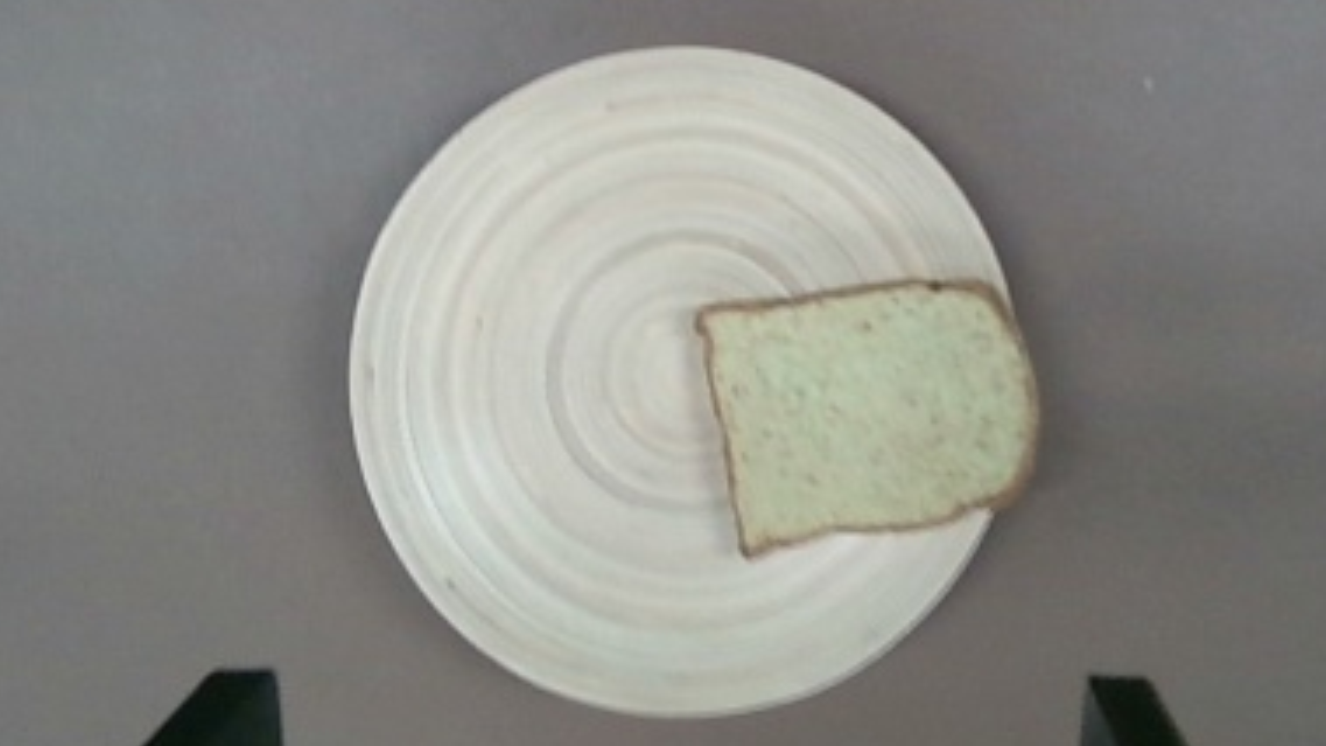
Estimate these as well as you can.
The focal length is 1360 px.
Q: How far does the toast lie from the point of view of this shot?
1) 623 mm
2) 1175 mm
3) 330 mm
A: 1
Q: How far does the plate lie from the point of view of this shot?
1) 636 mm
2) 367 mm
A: 1
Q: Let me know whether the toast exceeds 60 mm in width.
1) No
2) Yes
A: 2
